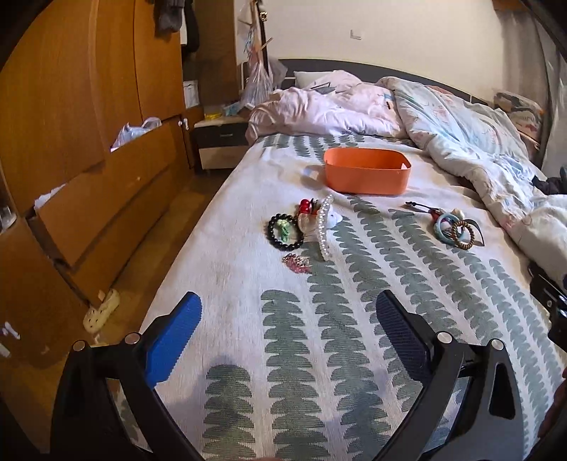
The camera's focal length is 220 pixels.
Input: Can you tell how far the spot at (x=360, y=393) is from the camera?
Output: around 16.0 cm
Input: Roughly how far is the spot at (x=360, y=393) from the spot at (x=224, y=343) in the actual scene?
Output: around 14.9 cm
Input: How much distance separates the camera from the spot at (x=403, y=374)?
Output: around 16.7 cm
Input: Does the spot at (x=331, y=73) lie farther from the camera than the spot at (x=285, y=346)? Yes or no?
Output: yes
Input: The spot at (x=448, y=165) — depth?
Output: around 55.5 cm
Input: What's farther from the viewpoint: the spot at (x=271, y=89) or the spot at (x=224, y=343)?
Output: the spot at (x=271, y=89)
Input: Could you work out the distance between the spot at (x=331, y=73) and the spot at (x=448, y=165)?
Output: around 95.1 cm
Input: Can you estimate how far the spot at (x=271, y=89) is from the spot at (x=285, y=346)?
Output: around 135.9 cm
